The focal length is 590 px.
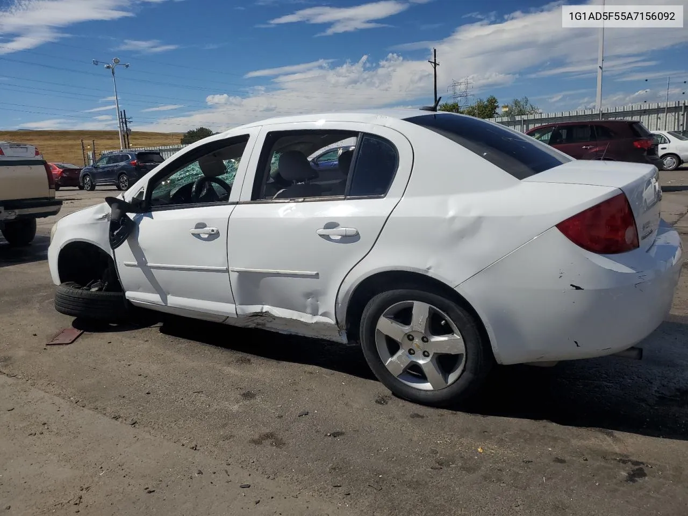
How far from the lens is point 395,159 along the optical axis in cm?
332

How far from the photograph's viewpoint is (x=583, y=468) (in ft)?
8.73

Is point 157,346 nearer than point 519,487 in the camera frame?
No

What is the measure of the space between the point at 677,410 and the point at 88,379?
3605 millimetres

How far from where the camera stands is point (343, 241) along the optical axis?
3.33 metres

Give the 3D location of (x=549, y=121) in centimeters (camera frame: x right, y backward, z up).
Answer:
(1079, -3077, 715)

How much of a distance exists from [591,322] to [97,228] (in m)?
3.72

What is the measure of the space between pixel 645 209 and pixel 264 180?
2.24m

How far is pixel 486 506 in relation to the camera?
7.93ft

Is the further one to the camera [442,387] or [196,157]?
[196,157]

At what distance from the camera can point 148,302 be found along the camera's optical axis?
4.50m

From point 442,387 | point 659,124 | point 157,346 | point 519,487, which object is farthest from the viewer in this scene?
point 659,124

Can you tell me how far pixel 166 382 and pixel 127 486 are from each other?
3.97ft

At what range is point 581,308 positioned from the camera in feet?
8.96

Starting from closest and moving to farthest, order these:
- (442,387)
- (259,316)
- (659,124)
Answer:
(442,387) < (259,316) < (659,124)

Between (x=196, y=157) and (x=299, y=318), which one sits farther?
(x=196, y=157)

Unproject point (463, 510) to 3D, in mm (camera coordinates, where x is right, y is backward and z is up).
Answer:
(488, -2402, -1034)

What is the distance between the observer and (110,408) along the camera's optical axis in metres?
3.48

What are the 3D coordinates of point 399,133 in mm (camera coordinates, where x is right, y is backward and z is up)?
(318, -3354, 715)

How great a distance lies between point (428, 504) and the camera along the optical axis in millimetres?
2449

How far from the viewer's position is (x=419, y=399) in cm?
330

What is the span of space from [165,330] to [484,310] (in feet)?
9.81

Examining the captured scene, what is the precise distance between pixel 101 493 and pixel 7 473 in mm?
569
